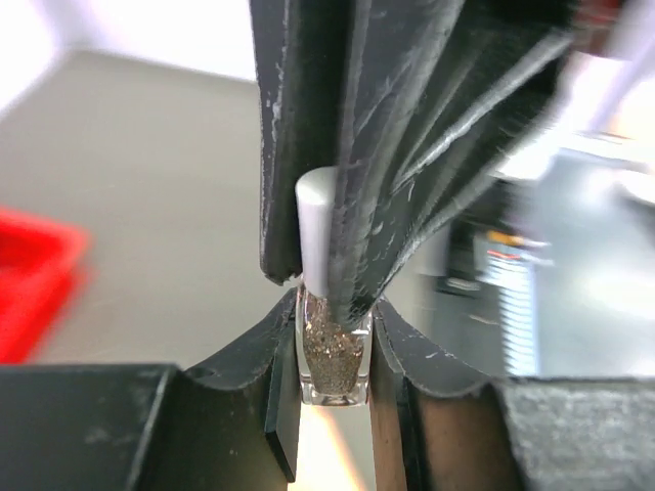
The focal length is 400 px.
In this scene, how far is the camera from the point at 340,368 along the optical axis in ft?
0.351

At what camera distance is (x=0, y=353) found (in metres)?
0.375

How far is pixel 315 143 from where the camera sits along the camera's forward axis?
7.8cm

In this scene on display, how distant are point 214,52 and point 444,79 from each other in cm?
77.1

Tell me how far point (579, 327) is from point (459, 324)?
16.3cm

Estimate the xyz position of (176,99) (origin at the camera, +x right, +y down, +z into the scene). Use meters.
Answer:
(-0.271, -0.254, 0.689)

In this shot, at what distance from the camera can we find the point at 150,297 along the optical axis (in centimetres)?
47.8

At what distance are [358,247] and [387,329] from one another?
0.097 feet

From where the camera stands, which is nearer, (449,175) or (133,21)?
(449,175)

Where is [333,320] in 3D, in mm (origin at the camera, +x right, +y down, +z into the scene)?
(0, 19, 103)

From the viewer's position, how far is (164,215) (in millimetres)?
547

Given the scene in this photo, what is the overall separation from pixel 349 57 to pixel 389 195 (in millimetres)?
28

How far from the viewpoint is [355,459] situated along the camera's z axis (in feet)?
1.315

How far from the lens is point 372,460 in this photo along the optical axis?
1.317 feet

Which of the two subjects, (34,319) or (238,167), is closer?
(34,319)

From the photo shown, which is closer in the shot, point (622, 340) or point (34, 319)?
point (34, 319)

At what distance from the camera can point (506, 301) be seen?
0.520 metres

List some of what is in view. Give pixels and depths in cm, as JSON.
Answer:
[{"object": "bottle", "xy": [333, 364], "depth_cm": 10.6}]
